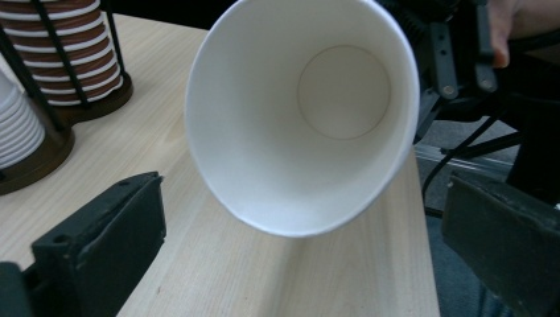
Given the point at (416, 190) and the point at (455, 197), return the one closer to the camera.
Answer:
The point at (455, 197).
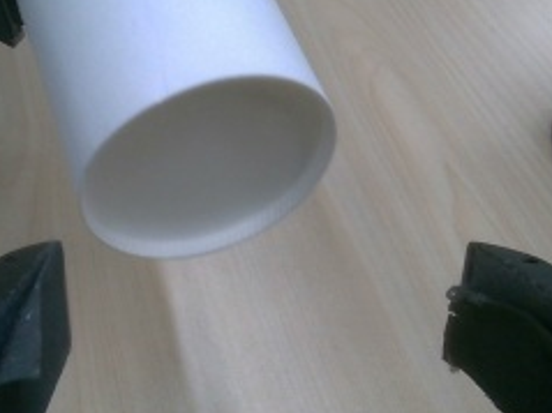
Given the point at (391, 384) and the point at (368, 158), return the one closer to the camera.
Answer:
The point at (391, 384).
